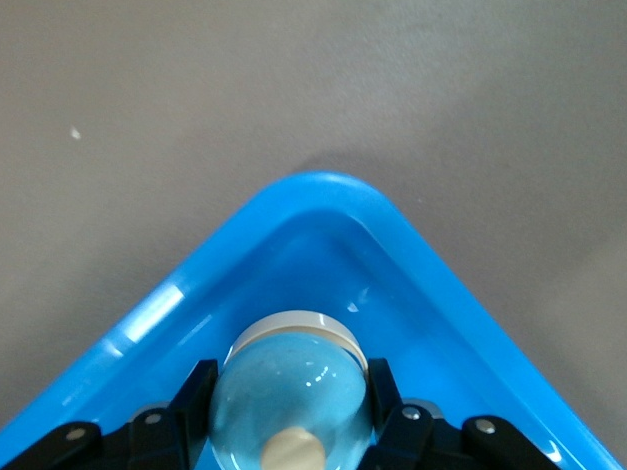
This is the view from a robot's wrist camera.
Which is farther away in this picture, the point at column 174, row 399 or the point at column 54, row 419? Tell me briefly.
the point at column 54, row 419

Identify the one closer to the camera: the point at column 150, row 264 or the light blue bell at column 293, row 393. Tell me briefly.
I'd say the light blue bell at column 293, row 393.

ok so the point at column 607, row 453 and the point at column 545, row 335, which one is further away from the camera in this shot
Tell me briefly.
The point at column 545, row 335 sits farther back.

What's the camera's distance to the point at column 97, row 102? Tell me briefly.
Looks like 7 inches.

